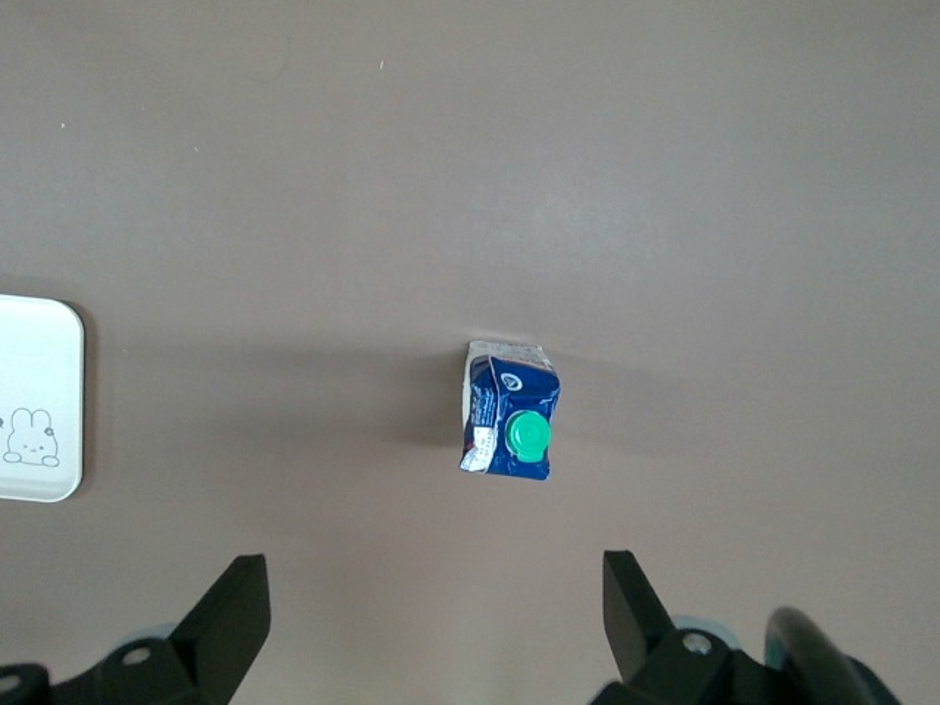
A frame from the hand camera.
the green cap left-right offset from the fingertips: 5.0 cm to the right
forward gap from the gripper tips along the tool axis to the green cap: 23.9 cm
